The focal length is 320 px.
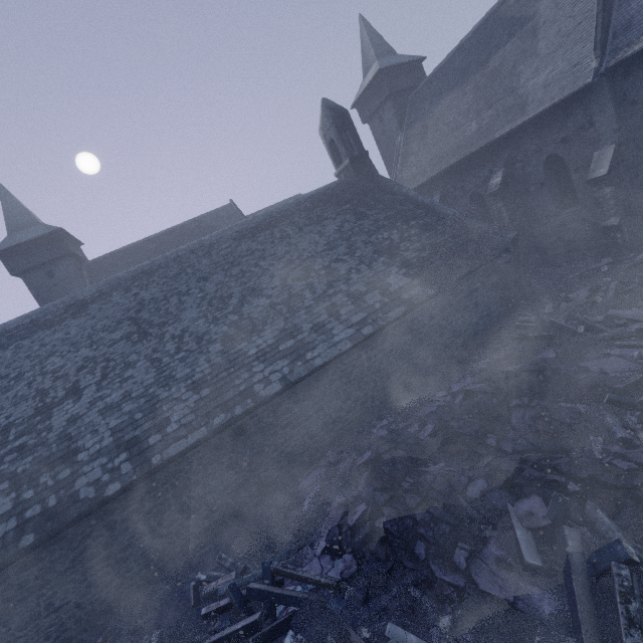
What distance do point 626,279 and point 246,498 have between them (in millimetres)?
14976

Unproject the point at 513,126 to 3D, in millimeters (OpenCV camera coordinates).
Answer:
(8603, -8737, 14375)

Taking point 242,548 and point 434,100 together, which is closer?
point 242,548

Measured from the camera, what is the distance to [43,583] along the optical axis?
797cm

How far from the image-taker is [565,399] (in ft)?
25.2

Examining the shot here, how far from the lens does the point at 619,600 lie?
393cm

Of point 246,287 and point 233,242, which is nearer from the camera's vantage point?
point 246,287

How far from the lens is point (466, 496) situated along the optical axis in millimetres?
6387

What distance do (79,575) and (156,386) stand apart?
495 centimetres

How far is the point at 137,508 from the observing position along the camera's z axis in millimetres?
8664

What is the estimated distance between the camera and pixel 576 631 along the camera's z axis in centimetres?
406

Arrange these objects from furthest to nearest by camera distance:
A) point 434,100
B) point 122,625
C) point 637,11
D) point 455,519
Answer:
point 434,100 > point 637,11 > point 122,625 > point 455,519

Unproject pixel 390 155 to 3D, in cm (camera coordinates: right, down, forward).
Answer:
(546, -1319, 2550)

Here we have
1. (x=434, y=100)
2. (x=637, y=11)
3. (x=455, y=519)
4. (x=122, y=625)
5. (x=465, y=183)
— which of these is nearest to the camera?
(x=455, y=519)

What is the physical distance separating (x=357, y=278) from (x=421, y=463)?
711 centimetres

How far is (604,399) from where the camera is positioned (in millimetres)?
7074

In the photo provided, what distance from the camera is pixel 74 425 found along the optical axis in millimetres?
9617

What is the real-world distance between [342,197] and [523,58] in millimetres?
10001

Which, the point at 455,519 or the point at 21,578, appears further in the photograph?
the point at 21,578

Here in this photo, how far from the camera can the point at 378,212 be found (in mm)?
15344

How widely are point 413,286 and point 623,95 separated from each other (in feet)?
33.2

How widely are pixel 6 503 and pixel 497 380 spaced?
1379 centimetres

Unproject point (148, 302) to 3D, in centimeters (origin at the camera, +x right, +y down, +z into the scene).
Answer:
(-694, -74, 1288)
